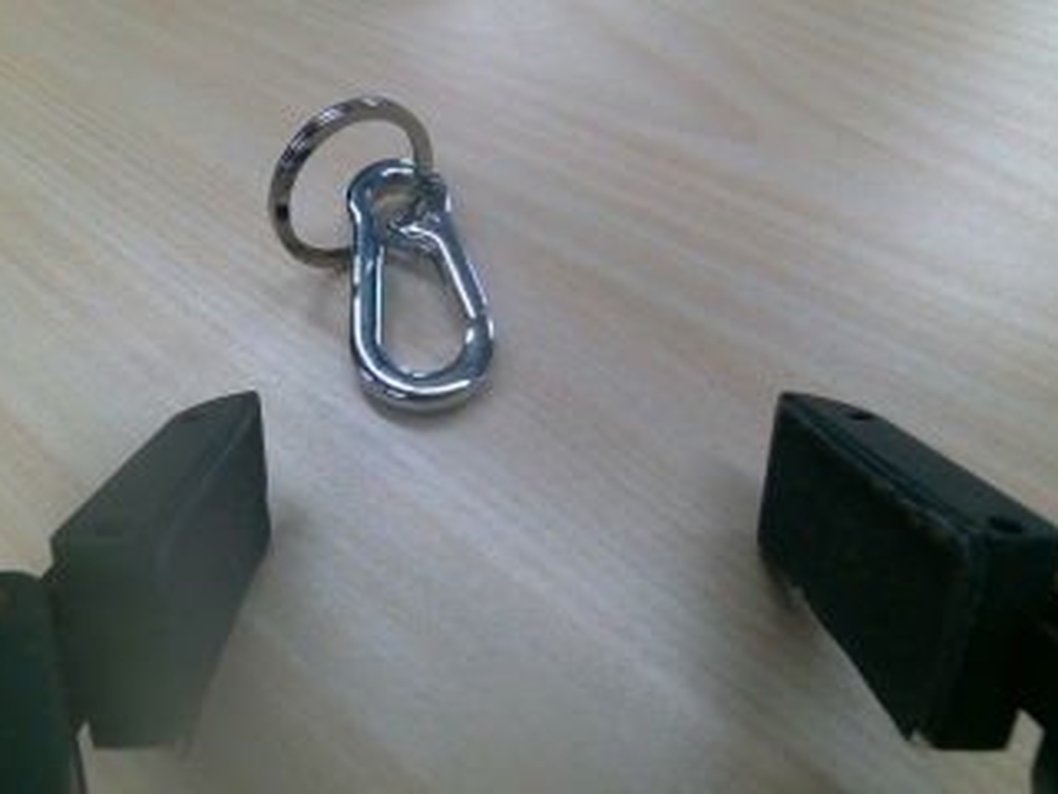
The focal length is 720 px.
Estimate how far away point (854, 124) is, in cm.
14.8
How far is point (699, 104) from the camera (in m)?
0.152
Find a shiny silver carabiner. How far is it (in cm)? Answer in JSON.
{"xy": [421, 229], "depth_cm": 12.8}
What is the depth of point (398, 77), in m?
0.156
